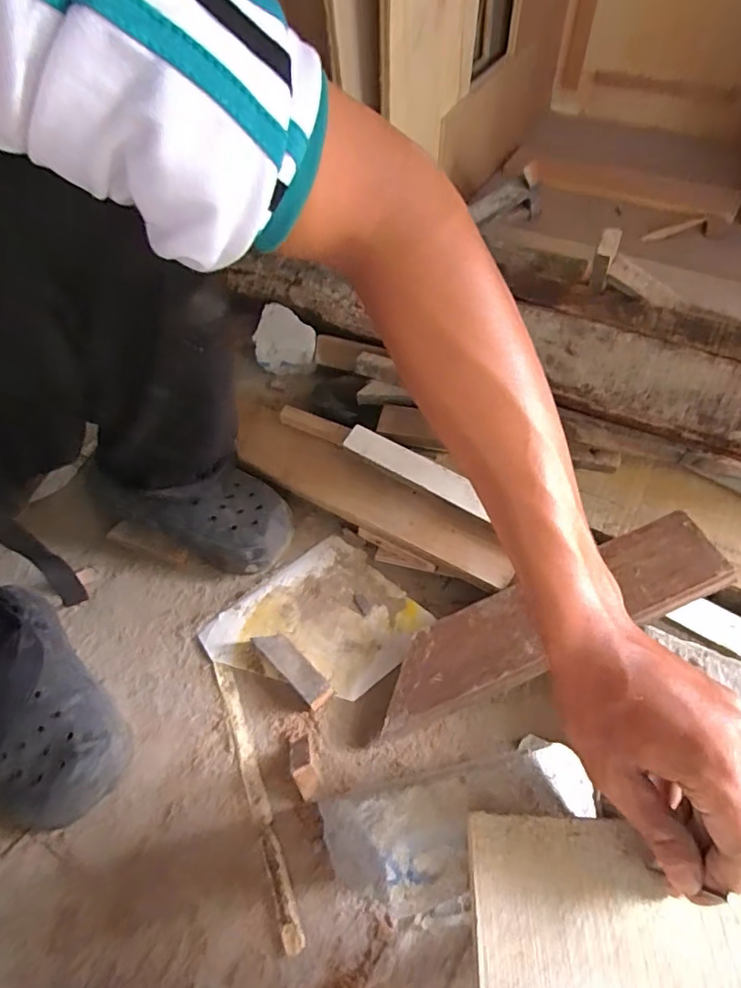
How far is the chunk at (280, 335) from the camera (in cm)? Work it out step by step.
Opposite edges: (278, 304), (278, 376)
Physical size ~ 11.1 cm
Apparent size = 376 - 304 = 72 px
Focal length ~ 520 px
Depth = focal length * physical size / apparent size = 520 * 11.1 / 72 = 80.2 cm
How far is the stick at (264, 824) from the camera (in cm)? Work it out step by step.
Opposite edges: (223, 666), (296, 955)
Physical size ~ 28.4 cm
Apparent size = sqrt((296 - 223)**2 + (955 - 666)**2) = 298 px
Depth = focal length * physical size / apparent size = 520 * 28.4 / 298 = 49.6 cm
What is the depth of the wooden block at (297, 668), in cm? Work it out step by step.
Opposite edges: (256, 636), (322, 706)
Physical size ~ 10.2 cm
Apparent size = sqrt((322 - 256)**2 + (706 - 636)**2) = 96 px
Depth = focal length * physical size / apparent size = 520 * 10.2 / 96 = 55.2 cm
